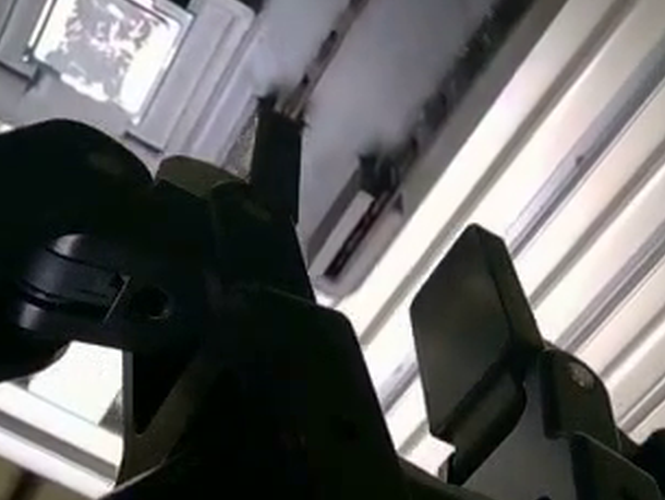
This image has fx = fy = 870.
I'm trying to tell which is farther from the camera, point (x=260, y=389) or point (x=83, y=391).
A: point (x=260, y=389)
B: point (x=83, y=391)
B

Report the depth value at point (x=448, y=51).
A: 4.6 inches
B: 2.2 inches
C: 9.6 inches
C

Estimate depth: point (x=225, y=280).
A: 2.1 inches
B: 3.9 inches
B

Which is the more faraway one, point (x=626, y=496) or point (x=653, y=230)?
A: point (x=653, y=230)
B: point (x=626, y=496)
A

